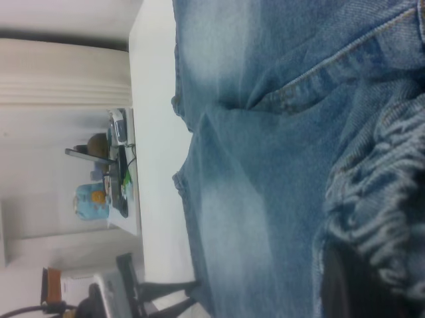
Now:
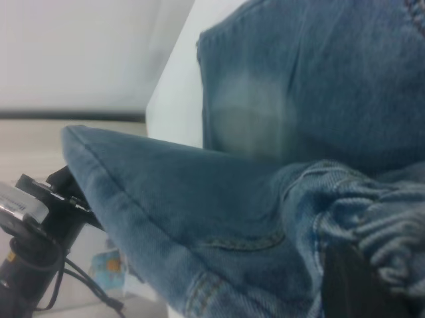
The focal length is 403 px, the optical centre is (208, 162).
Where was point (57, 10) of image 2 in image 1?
out of view
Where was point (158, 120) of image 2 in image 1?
[140, 49]
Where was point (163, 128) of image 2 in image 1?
[145, 59]
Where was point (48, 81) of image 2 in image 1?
out of view
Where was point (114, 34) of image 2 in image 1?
out of view
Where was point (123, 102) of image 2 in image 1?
[104, 26]
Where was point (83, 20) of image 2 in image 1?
out of view
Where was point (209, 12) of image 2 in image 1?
out of view
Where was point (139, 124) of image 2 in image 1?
[121, 53]
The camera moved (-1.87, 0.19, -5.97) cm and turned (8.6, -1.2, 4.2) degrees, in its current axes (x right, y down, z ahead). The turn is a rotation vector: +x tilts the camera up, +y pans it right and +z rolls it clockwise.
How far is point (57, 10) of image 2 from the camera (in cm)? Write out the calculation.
Same point in image 1: out of view, so can't triangulate
Depth ≈ 68.0 cm
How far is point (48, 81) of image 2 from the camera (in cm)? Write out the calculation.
Same point in image 1: out of view, so can't triangulate
Depth ≈ 90.2 cm
